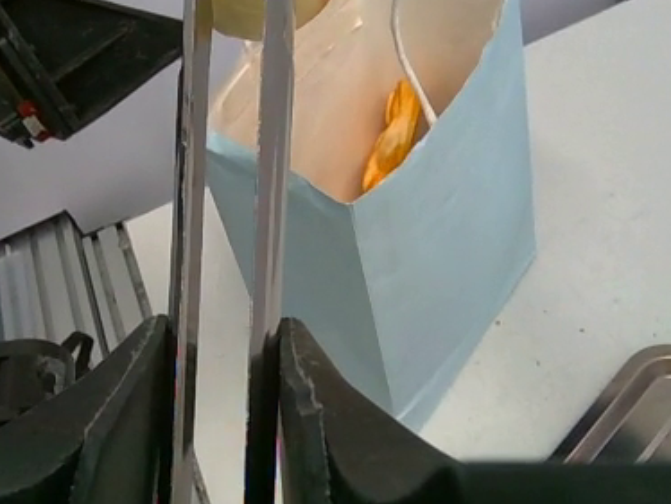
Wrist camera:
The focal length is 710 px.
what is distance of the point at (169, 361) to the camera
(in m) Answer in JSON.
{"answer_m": 0.135}

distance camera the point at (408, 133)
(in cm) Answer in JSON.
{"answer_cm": 50.5}

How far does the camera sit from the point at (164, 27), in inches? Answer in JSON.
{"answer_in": 12.6}

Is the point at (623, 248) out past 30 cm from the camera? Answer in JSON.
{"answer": true}

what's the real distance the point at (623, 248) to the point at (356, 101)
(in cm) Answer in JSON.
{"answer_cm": 25.2}

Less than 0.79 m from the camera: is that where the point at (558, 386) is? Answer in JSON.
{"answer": true}

